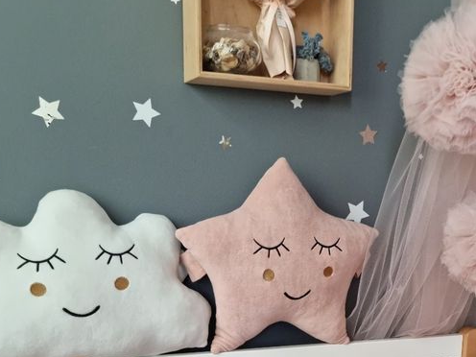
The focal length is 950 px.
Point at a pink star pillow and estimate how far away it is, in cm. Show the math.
Position in the image: (276, 261)
Endpoints: (184, 265), (365, 257)
Size in pixels = sqrt((365 - 184)^2 + (265 - 257)^2) = 181 px
Real size: about 35.0 cm
Distance = focal length * real size / size in pixels = 950 * 35.0 / 181 = 183.7 cm
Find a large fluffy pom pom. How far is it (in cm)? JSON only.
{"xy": [468, 83], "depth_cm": 171.4}
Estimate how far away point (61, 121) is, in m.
1.716
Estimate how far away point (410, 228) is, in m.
1.909
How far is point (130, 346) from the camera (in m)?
1.727
